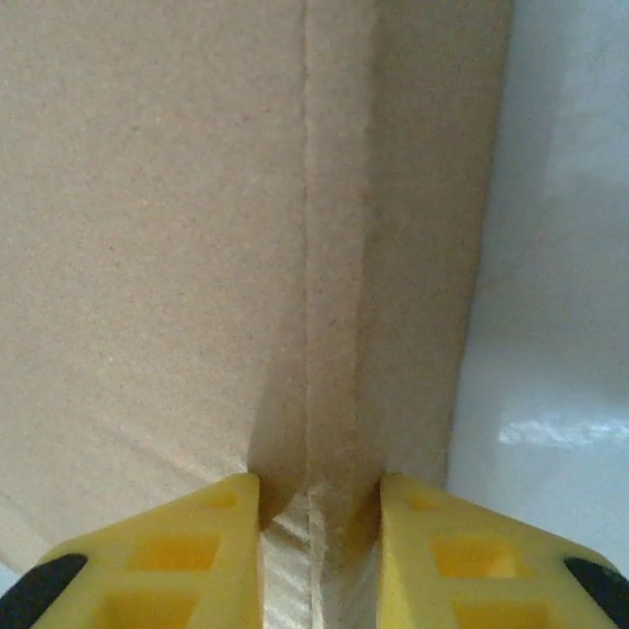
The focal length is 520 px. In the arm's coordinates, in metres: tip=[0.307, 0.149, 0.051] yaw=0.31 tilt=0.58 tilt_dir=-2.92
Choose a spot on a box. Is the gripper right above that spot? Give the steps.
Box: at (97, 236)
Going straight down, the gripper lands at: (324, 498)
Offset right in the picture ≈ -0.053 m
Offset up in the picture ≈ 0.041 m
Picture right, in the arm's axes = (cos(yaw), sin(yaw)) = (cos(0.31), sin(0.31)) = (0.952, 0.305)
Picture up, in the arm's axes = (-sin(yaw), cos(yaw)) = (-0.305, 0.952)
Move = offset right * picture right + offset up * picture up = -0.053 * (0.952, 0.305) + 0.041 * (-0.305, 0.952) = (-0.063, 0.023) m
New position = tip + move = (0.307, 0.149) + (-0.063, 0.023) = (0.244, 0.172) m
Distance to move = sqrt((-0.063)^2 + 0.023^2) = 0.067 m
Lined up (within 0.02 m)? 0.067 >= 0.02, so no
